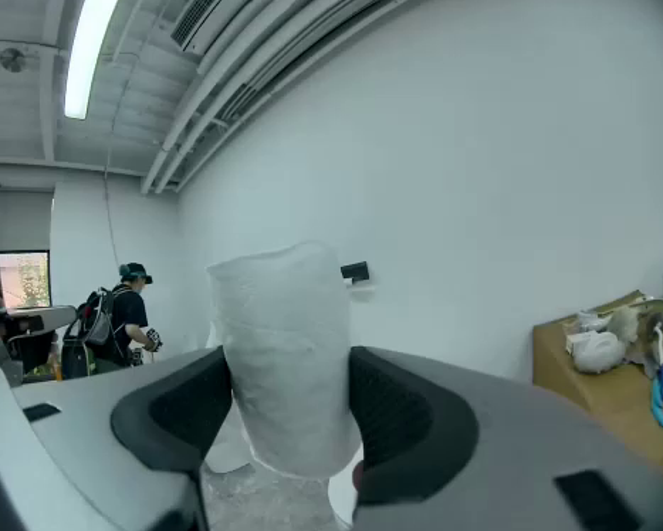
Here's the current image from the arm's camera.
Is the white toilet paper roll @ (277, 317) nearer to the camera than pixel (244, 67), or the other way round? Answer: white toilet paper roll @ (277, 317)
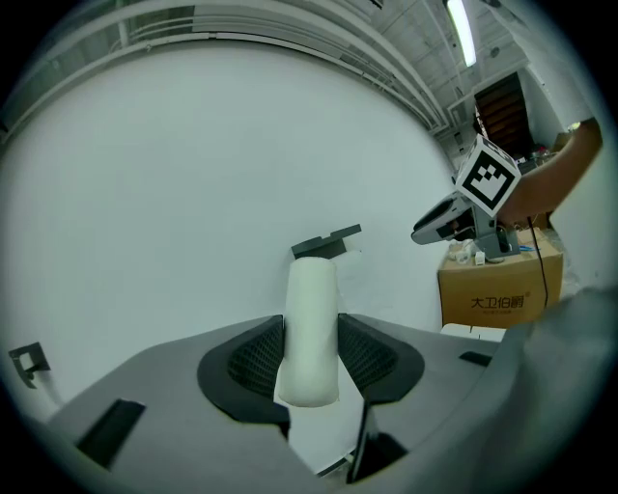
Is the old cardboard tube @ (311, 290) nearer to the camera than pixel (188, 159), or the other way round? Answer: old cardboard tube @ (311, 290)
